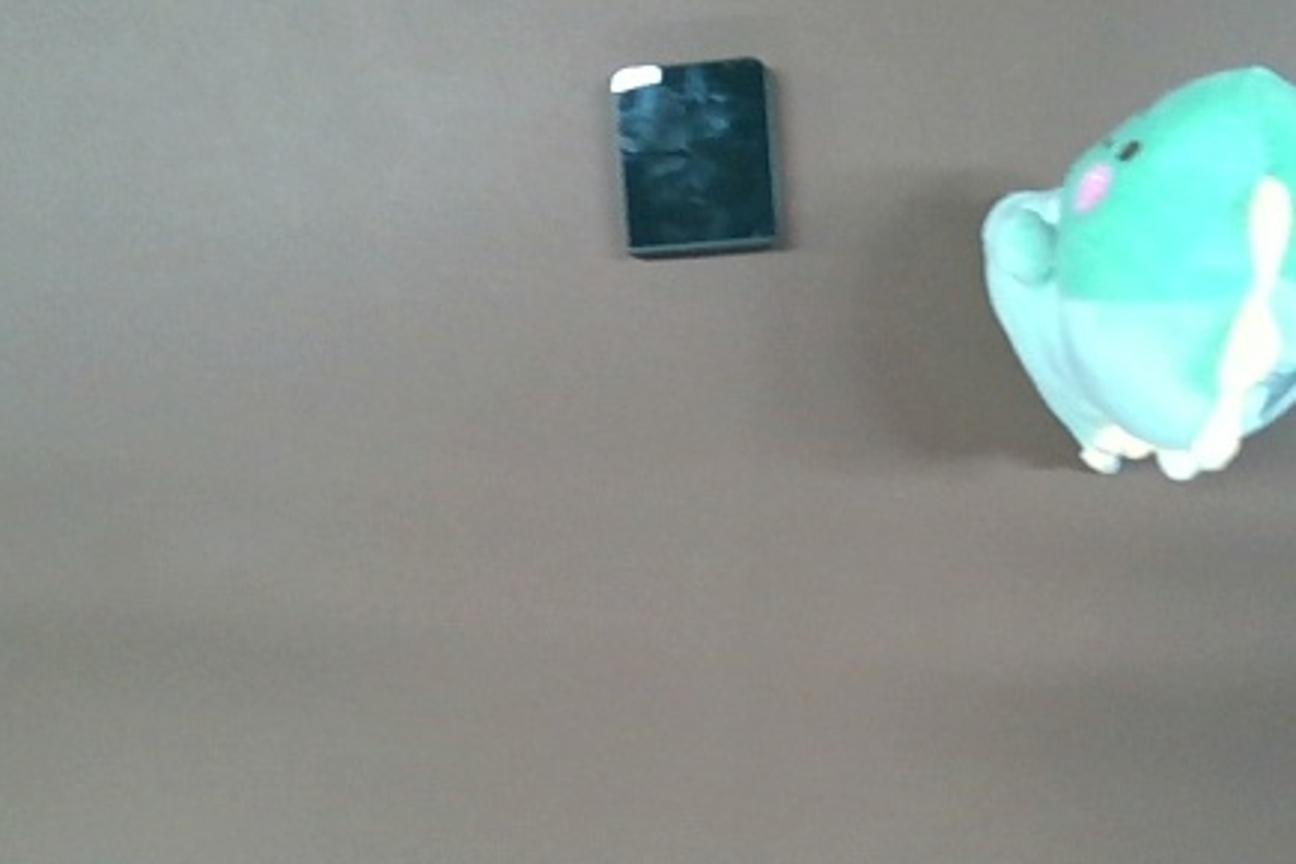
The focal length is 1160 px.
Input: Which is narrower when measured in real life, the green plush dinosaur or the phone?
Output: The phone
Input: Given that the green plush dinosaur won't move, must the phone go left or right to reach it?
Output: Right
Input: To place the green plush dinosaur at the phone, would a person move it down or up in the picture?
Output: Up
